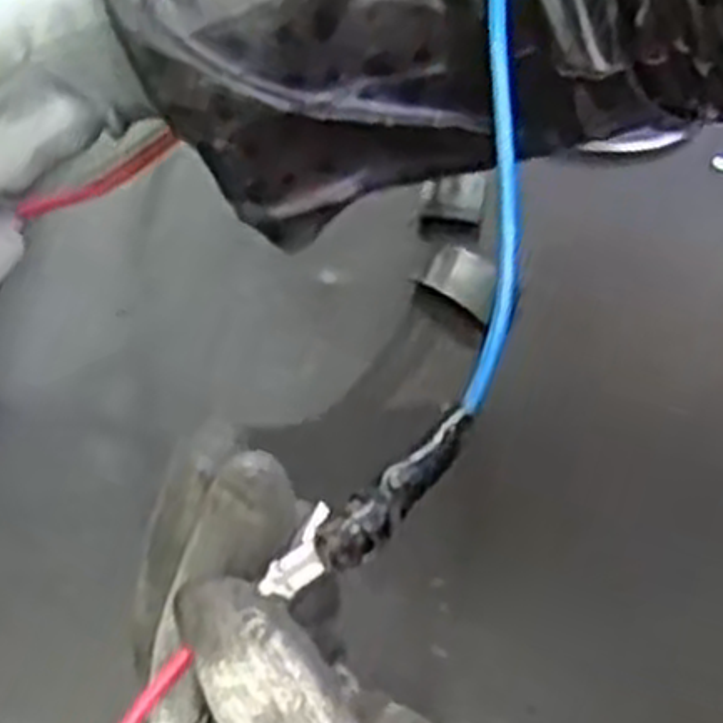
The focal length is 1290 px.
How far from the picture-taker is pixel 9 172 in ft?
1.209

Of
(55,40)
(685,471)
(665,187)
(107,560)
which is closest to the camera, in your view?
(55,40)

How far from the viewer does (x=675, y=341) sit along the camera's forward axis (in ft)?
1.631

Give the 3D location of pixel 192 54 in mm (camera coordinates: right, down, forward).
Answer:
(-48, -88, 364)

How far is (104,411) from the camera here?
0.452 meters

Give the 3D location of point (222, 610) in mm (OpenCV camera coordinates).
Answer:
(-27, 48, 252)

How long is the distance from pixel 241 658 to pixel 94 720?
153 millimetres

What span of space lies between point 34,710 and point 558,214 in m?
0.275

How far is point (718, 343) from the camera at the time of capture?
49.5 cm

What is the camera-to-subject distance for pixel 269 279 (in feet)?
1.624

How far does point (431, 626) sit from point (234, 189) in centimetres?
14.8

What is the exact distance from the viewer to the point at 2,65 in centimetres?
35.4

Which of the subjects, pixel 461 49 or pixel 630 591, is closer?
pixel 461 49

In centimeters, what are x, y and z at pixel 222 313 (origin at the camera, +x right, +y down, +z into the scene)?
(-5.2, -1.8, 48.2)

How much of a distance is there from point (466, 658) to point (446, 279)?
14.5cm

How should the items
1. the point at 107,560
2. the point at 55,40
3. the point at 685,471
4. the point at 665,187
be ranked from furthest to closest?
the point at 665,187, the point at 685,471, the point at 107,560, the point at 55,40

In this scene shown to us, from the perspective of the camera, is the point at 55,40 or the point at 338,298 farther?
the point at 338,298

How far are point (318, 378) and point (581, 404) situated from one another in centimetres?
9.5

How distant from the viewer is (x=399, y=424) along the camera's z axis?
0.463 meters

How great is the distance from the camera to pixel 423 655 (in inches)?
16.05

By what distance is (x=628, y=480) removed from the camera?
46.1 centimetres

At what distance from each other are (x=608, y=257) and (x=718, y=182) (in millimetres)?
71

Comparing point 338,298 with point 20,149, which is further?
point 338,298
